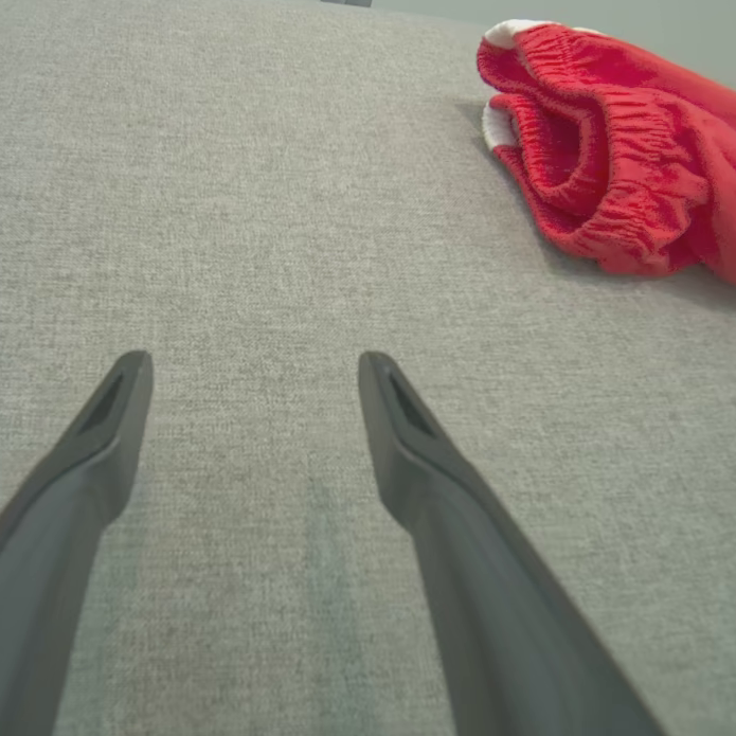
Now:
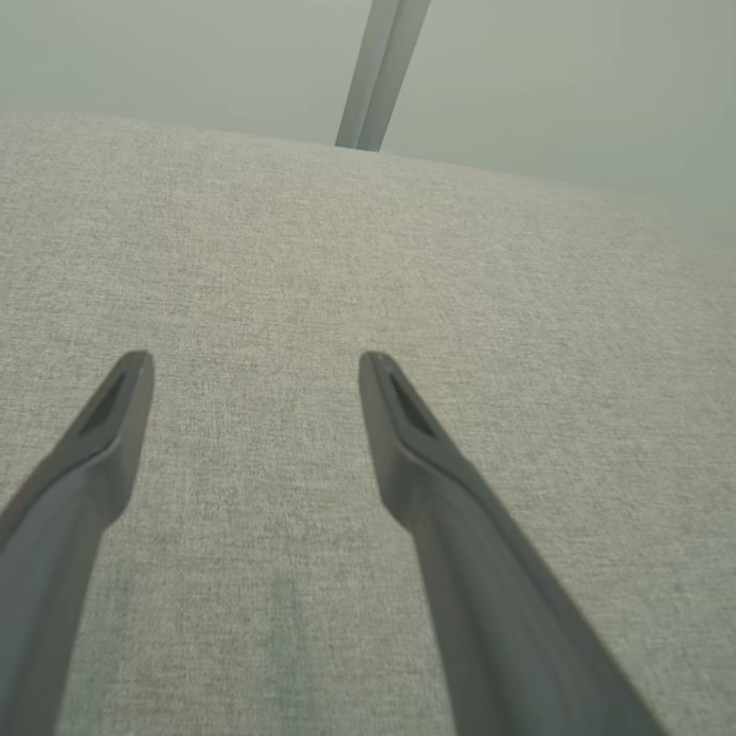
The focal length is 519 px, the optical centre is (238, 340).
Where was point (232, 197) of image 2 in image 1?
[197, 47]
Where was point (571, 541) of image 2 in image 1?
[562, 373]
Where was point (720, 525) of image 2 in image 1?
[718, 356]
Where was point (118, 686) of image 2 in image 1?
hidden
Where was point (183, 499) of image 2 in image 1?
[151, 345]
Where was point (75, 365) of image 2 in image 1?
[28, 220]
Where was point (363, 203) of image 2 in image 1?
[344, 51]
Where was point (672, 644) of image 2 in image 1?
[666, 467]
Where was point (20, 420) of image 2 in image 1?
out of view
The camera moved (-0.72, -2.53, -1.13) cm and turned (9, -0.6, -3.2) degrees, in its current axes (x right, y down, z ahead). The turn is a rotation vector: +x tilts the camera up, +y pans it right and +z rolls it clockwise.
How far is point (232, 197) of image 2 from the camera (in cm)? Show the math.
Same point in image 1: (197, 47)
Lens distortion: small
With the camera's turn undone = (197, 47) rotated by (-9, 0.6, 3.2) degrees = (218, 145)
Shift in y = 145 - 197 = -52 px
Pixels from centre = 145 - 340 = -195 px
Depth = (focal length × move down - pixels from centre × move ahead) / shift = (519 × (-2.53) - (-195) × (-1.13)) / (-52) = (-1313.07 - 220.35) / (-52) = -1533.42 / (-52) = 29.5 cm
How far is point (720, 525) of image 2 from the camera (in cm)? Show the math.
Same point in image 1: (718, 356)
Lens distortion: too large to triangulate
Estimated depth ≈ 18.0 cm
